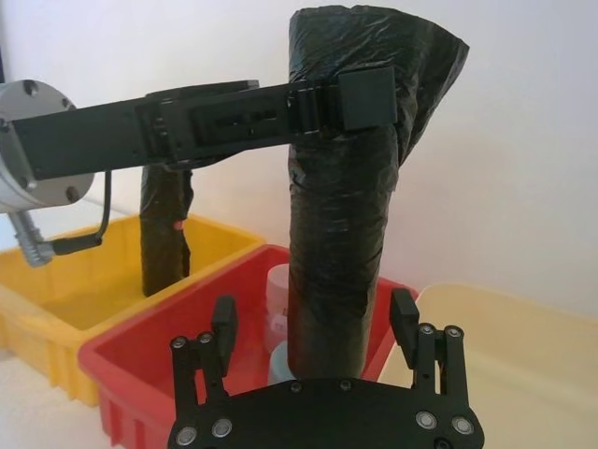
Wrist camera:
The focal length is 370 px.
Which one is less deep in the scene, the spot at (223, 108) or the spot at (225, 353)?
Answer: the spot at (223, 108)
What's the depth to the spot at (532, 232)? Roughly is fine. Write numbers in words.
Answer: thirty-eight centimetres
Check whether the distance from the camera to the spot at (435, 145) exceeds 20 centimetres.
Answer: yes
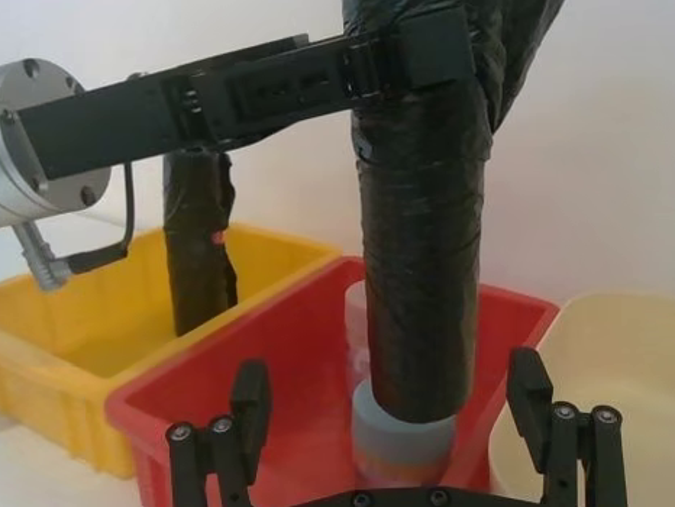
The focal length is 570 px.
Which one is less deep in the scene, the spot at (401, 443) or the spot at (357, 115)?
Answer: the spot at (357, 115)
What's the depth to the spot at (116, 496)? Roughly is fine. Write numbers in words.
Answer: thirty-two centimetres
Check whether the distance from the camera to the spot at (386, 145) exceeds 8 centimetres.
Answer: yes
